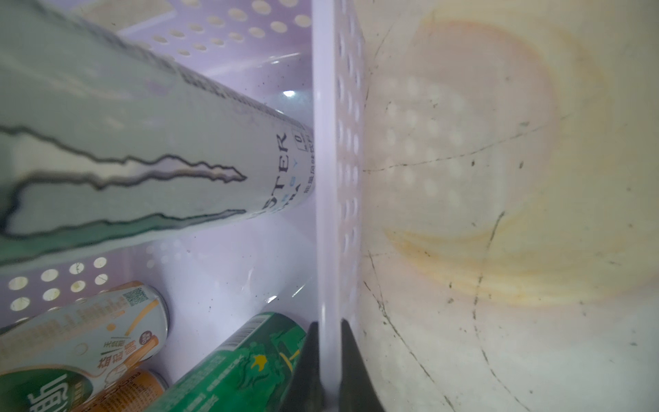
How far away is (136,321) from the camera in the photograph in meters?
0.184

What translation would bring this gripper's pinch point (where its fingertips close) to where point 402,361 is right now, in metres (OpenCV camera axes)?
(0.045, 0.040, 0.044)

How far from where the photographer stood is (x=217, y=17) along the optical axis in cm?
11.4

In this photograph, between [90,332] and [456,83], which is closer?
[456,83]

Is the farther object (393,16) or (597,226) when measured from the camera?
(393,16)

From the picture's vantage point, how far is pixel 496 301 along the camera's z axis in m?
0.119

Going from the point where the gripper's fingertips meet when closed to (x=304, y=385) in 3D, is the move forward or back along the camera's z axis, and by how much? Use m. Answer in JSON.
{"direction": "back", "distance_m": 0.033}

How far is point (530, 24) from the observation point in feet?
0.346

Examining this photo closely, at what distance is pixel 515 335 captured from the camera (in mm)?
116

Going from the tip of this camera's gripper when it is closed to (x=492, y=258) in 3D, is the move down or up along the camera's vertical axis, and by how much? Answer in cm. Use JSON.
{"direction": "up", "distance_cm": 2.3}

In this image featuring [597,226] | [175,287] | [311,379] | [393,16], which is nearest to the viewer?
[311,379]

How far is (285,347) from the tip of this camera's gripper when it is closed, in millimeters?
61

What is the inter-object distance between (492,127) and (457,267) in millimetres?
69

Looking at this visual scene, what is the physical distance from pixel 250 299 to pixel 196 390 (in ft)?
0.233

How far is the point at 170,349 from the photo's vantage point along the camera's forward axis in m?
0.201

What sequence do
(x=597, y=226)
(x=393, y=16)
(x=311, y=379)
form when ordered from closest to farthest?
(x=311, y=379) → (x=597, y=226) → (x=393, y=16)

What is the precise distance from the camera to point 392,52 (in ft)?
0.423

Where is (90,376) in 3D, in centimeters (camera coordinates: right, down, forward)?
(-15.7, 10.9, 15.4)

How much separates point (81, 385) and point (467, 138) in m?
0.273

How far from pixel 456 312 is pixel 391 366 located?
5.2 centimetres

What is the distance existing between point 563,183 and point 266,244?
16.7 centimetres

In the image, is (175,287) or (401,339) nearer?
(401,339)

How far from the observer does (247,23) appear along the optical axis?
0.390ft

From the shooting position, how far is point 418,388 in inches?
5.39

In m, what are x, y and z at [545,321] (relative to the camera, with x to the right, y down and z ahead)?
(0.106, 0.054, 0.111)

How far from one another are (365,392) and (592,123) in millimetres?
137

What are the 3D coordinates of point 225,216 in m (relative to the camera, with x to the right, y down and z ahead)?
(-0.039, 0.005, 0.088)
